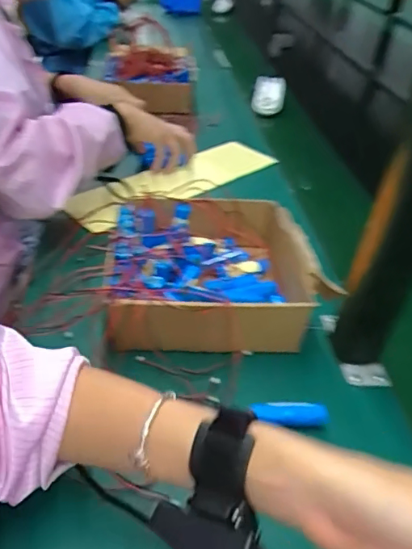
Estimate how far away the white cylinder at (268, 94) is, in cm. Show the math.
Edge pixels: (267, 76), (267, 117)
True size ≈ 9.6 cm
Apparent size = 117 - 76 = 41 px
Focal length ≈ 490 px
Distance = focal length * true size / apparent size = 490 * 9.6 / 41 = 114.7 cm
